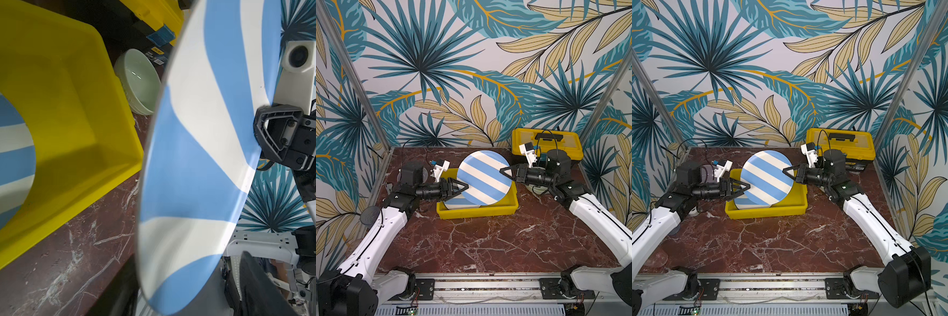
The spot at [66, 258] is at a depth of 33 cm.
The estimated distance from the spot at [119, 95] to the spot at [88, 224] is 23 cm.
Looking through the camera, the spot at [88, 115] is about 40 cm away.
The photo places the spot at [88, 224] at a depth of 37 cm.
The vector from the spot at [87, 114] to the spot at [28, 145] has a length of 15 cm.
